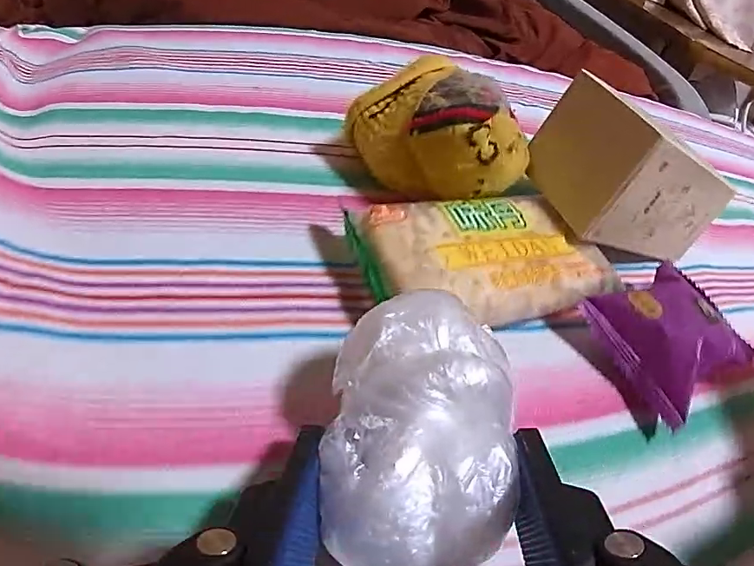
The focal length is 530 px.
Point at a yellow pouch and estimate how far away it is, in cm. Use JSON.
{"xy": [439, 136], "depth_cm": 18.1}
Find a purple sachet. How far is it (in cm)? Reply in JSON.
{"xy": [669, 340], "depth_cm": 17.0}
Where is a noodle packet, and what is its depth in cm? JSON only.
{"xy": [476, 257], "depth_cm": 17.4}
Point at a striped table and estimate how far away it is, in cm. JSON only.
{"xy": [73, 301], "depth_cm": 13.4}
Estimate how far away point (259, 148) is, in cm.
21.5
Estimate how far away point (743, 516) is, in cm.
14.9
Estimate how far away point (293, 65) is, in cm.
28.2
